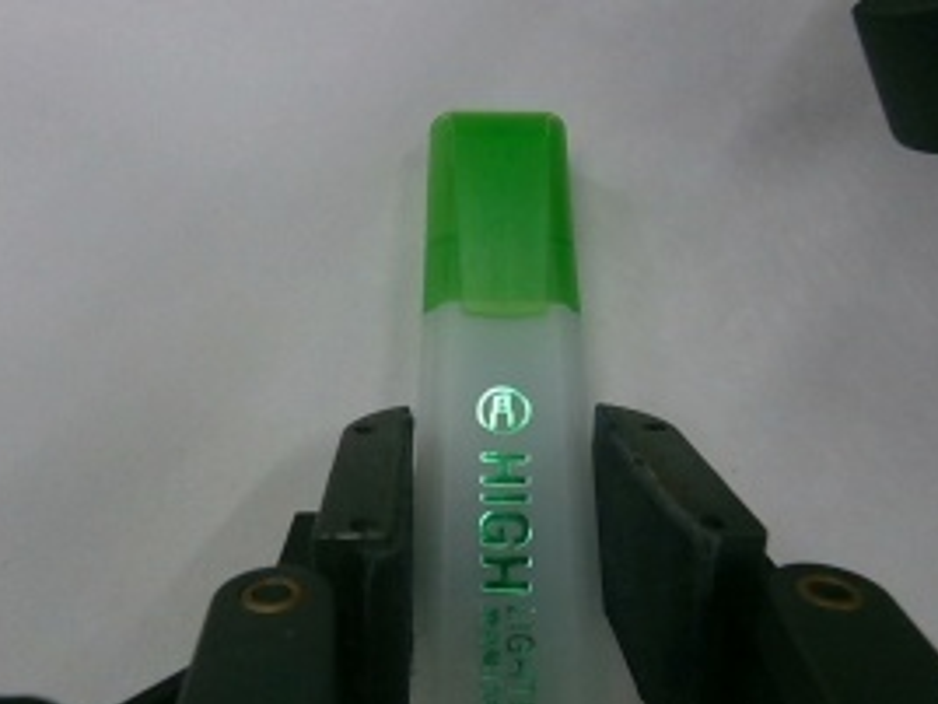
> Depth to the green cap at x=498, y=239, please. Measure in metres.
I'd estimate 0.100m.
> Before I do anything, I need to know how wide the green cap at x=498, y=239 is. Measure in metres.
It measures about 0.019m.
